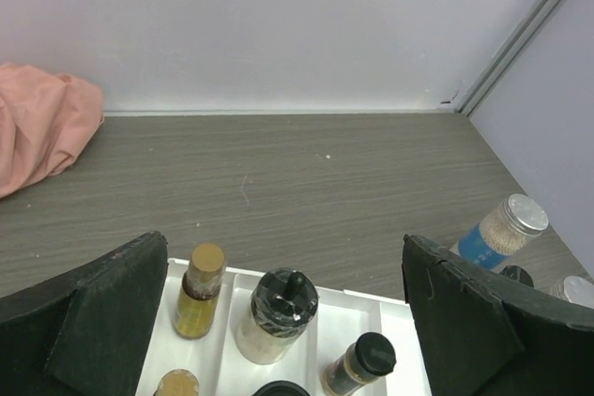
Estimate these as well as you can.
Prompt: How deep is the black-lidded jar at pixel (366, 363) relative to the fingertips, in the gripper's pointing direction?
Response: 3.8 centimetres

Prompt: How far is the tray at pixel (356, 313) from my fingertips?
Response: 40.1 centimetres

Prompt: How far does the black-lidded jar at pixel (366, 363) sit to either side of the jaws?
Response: 7.2 centimetres right

